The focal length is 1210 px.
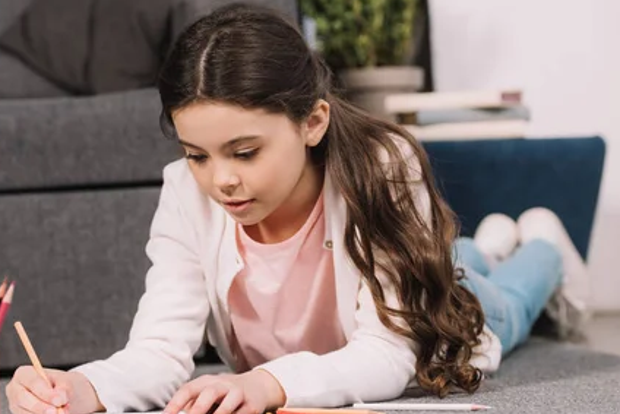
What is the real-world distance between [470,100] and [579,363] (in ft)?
3.10

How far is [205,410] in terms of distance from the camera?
45.5 inches

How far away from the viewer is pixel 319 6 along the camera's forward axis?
3047 mm

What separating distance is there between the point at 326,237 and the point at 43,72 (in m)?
1.27

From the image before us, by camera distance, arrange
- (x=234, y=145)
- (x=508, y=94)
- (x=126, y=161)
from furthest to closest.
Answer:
(x=508, y=94), (x=126, y=161), (x=234, y=145)

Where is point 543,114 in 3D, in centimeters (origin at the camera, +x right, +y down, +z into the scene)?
(57, -22, 293)

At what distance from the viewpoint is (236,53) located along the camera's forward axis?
4.20 ft

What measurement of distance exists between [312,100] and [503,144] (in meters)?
1.17

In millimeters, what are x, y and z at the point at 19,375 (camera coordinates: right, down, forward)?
(-281, 163, 1170)

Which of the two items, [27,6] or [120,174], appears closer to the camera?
[120,174]

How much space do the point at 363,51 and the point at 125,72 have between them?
0.79 meters

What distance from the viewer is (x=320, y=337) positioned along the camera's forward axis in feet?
4.87

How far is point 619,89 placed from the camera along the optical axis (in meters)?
2.90

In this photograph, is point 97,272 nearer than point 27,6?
Yes

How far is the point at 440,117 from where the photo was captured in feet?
8.36

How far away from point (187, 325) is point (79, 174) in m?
0.62

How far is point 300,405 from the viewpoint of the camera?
4.12 feet

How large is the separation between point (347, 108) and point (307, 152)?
0.23 ft

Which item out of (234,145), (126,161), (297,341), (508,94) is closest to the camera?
(234,145)

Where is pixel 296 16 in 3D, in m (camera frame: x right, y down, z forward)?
(-0.02, -0.34, 2.18)

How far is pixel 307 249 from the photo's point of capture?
145cm

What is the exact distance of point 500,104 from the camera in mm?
2554

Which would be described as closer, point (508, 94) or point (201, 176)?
point (201, 176)
